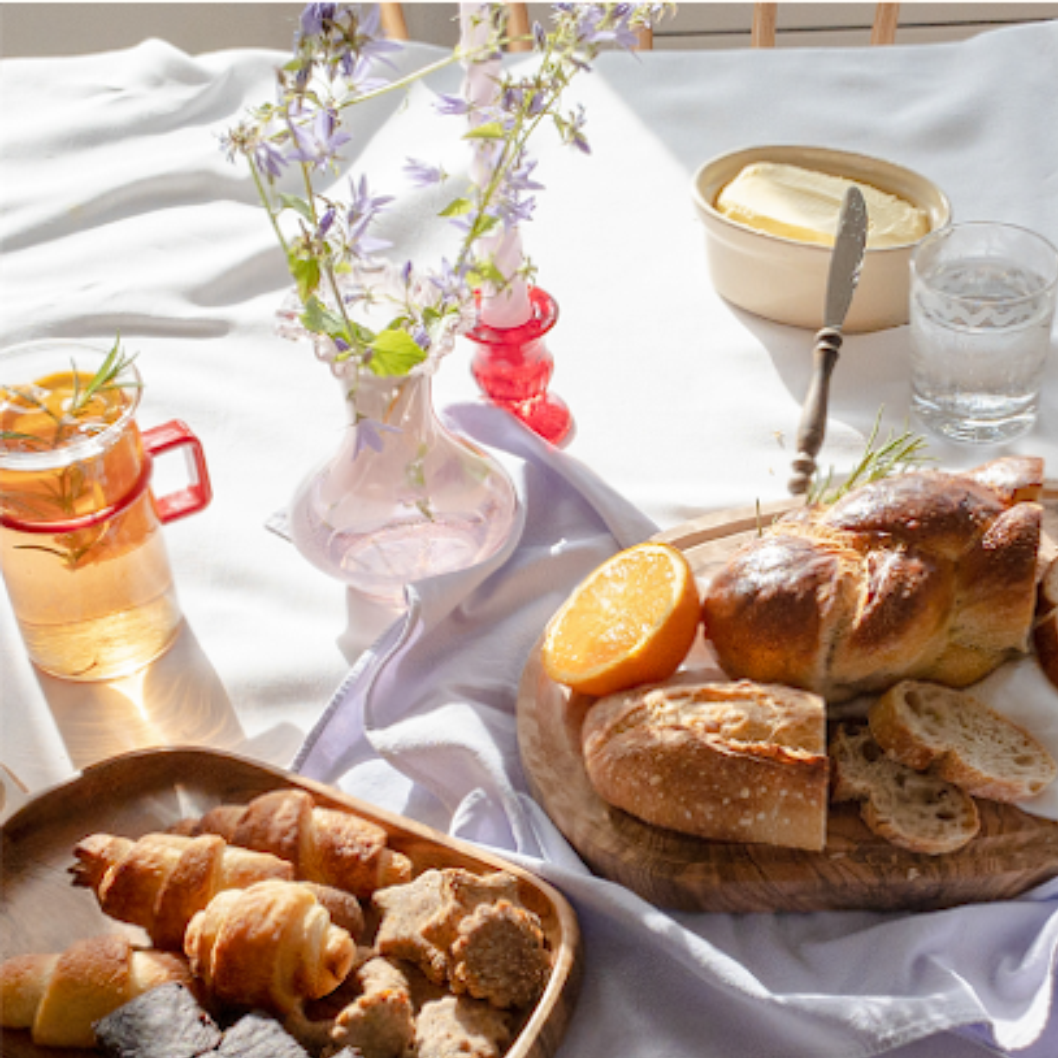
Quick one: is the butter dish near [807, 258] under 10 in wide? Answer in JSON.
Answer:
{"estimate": true}
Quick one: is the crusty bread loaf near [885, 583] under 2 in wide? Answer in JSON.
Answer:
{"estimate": false}
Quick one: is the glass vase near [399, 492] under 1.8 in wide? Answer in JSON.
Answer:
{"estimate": false}
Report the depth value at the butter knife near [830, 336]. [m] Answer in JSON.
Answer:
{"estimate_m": 1.139}
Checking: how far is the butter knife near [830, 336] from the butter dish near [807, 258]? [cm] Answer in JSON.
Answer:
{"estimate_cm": 7.1}
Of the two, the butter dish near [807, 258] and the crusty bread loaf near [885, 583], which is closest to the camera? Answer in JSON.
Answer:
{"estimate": "crusty bread loaf"}
